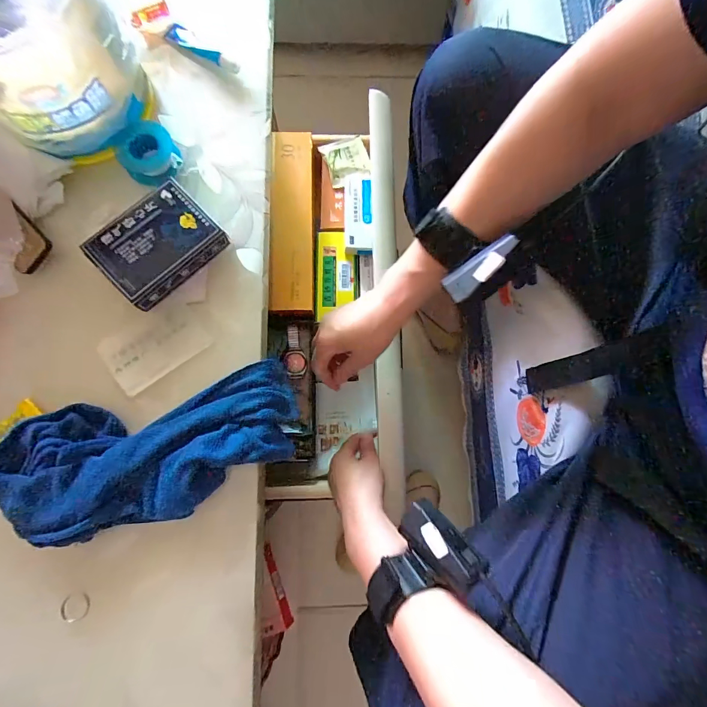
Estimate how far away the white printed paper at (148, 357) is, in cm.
33.9
